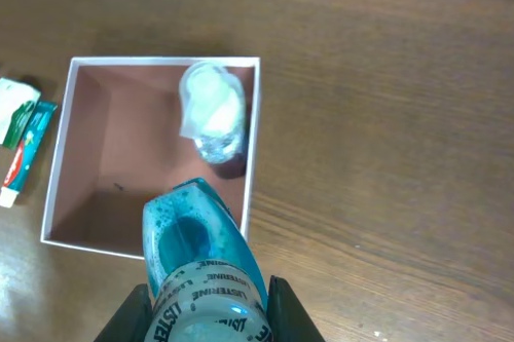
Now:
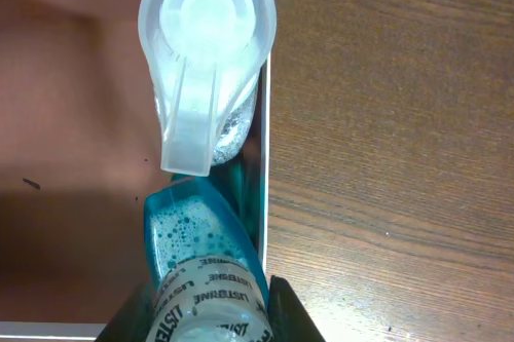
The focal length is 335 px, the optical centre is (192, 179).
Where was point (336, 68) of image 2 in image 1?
[319, 129]
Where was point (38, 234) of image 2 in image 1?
[116, 220]
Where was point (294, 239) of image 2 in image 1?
[286, 243]
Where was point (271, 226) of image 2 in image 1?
[270, 231]
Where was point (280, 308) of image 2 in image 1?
on the gripper
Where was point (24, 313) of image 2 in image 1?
[103, 248]
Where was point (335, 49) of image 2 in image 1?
[318, 118]
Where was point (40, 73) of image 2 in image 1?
[135, 122]
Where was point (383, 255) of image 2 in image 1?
[354, 263]
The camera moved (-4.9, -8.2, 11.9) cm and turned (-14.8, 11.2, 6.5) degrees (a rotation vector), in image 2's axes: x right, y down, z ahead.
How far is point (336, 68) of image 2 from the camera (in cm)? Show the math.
In image 1: (319, 129)
Lens distortion: small
With the camera's turn undone = (319, 129) rotated by (14.8, -11.2, -6.5) degrees = (244, 29)
Parallax in x = 244 - 336 = -92 px
Pixels from centre = 244 - 192 = 52 px
Depth = (focal length * move right - pixels from centre * move ahead) / parallax = (335 * (-4.9) - 52 * 11.9) / (-92) = (-1641.5 - 618.8) / (-92) = -2260.3 / (-92) = 24.6 cm
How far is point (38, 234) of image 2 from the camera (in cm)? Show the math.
In image 1: (116, 220)
Lens distortion: small
With the camera's turn undone = (116, 220) rotated by (14.8, -11.2, -6.5) degrees = (44, 146)
Parallax in y = 146 - 234 = -88 px
Pixels from centre = 146 - 179 = -33 px
Depth = (focal length * move down - pixels from centre * move ahead) / parallax = (335 * (-8.2) - (-33) * 11.9) / (-88) = (-2747 - (-392.7)) / (-88) = -2354.3 / (-88) = 26.8 cm
